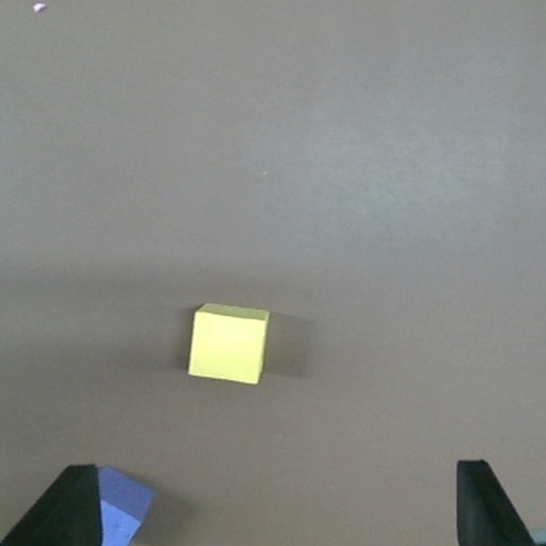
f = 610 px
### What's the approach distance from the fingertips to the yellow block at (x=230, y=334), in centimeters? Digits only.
38.3

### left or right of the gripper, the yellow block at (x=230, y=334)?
left

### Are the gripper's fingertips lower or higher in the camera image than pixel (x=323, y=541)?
higher

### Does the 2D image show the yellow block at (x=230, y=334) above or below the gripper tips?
above

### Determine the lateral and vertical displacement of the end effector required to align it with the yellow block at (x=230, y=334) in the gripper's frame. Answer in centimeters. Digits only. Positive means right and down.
(-6.6, 6.2)

